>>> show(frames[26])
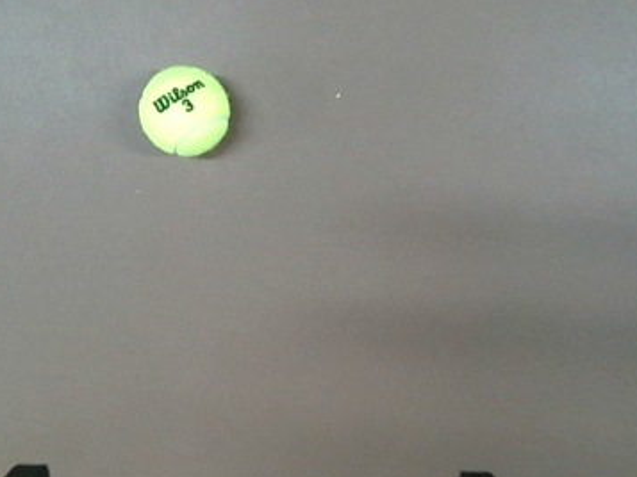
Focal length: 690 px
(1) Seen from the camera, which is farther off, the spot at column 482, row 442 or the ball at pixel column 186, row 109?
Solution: spot at column 482, row 442
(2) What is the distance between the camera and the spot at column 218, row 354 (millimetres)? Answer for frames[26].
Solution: 600
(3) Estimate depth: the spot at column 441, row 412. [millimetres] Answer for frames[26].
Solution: 620
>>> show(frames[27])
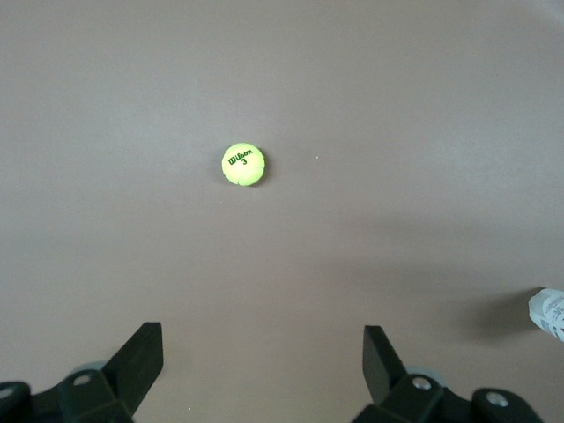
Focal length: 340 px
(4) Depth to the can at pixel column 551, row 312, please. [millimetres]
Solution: 540
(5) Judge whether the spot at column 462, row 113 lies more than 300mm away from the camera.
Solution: Yes.
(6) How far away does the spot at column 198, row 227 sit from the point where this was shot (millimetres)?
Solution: 610
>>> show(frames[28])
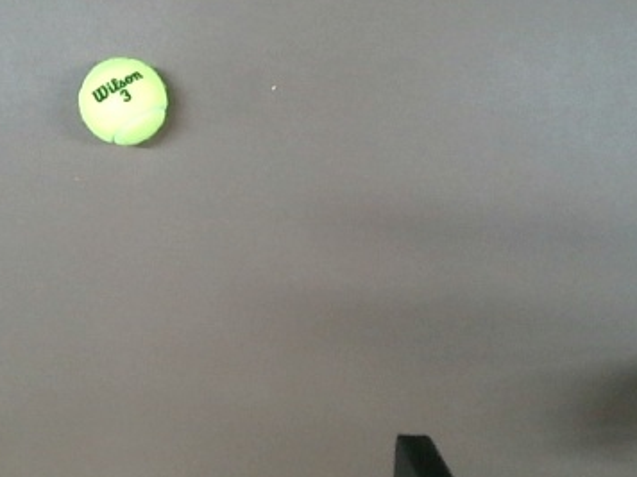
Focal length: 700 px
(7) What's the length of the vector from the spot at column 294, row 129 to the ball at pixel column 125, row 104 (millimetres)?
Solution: 148
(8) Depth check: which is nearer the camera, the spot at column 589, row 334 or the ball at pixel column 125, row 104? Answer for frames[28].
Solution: ball at pixel column 125, row 104
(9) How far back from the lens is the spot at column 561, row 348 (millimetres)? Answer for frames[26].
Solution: 616
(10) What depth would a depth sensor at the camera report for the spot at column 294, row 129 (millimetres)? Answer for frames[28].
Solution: 588
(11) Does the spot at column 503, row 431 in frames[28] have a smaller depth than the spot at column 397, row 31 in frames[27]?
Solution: No.
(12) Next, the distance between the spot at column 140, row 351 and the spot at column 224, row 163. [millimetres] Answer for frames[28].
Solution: 182
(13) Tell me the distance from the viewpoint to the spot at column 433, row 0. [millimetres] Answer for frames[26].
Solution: 564
